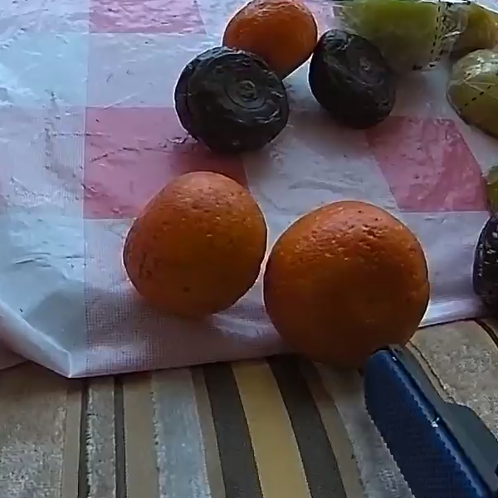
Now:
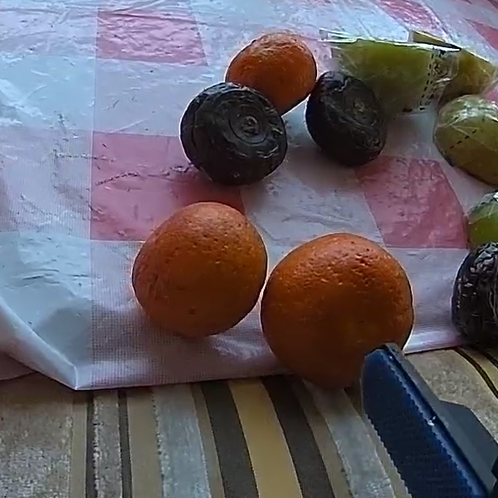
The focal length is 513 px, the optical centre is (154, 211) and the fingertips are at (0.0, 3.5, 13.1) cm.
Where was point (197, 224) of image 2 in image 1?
[186, 195]
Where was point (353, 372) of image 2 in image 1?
[362, 354]
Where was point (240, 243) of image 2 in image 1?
[234, 214]
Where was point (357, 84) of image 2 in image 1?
[361, 42]
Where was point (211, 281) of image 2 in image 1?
[204, 256]
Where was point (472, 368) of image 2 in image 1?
[493, 342]
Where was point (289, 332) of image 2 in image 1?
[293, 310]
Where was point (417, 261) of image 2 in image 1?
[434, 226]
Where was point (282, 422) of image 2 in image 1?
[288, 405]
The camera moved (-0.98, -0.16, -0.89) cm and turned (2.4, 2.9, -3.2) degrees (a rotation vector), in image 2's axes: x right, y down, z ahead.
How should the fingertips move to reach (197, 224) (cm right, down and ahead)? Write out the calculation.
Match in image 1: (186, 195)
Lens distortion: small
Without the rotation = (186, 195) rotated by (-2.4, -2.9, 3.2) degrees = (160, 218)
Disparity in x = 160 - 197 = -37 px
Pixels from centre = 160 - 154 = 6 px
Depth = (focal length * move right - pixels from centre * move ahead) / disparity = (513 * (-0.98) - 6 * (-0.89)) / (-37) = (-502.74 - (-5.34)) / (-37) = -497.4 / (-37) = 13.4 cm
Right of the camera = (x - centre x) * depth / focal length = (197 - 154) * 13.4 / 513 = 1.1 cm
Down from the camera = (y - centre y) * depth / focal length = (224 - 211) * 13.4 / 513 = 0.3 cm
Offset = (right, down, depth) - fingertips = (1.1, 0.3, 13.4) - (0.0, 3.5, 13.1) = (1.1, -3.2, 0.3) cm
Between the fingers? no
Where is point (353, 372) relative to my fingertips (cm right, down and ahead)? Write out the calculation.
Match in image 1: (362, 354)
Lens distortion: large, but it mostly cancels out here
Without the rotation = (362, 354) rotated by (-2.4, -2.9, 3.2) degrees = (326, 385)
Disparity in x = 326 - 353 = -27 px
Pixels from centre = 326 - 154 = 172 px
Depth = (focal length * move right - pixels from centre * move ahead) / disparity = (513 * (-0.98) - 172 * (-0.89)) / (-27) = (-502.74 - (-153.08)) / (-27) = -349.66 / (-27) = 13.0 cm
Right of the camera ~ 5.5 cm
Down from the camera ~ 4.5 cm
Offset = (right, down, depth) - fingertips = (5.5, 4.5, 13.0) - (0.0, 3.5, 13.1) = (5.5, 1.0, -0.1) cm
Between the fingers? no
